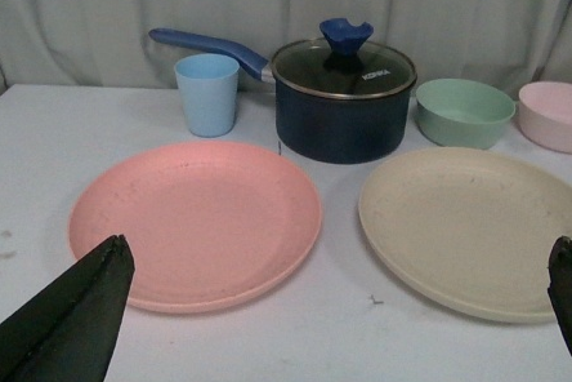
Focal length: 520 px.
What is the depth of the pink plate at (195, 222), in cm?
45.0
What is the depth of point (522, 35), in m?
0.668
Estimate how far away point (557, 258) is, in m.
0.098
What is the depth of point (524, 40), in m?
0.670
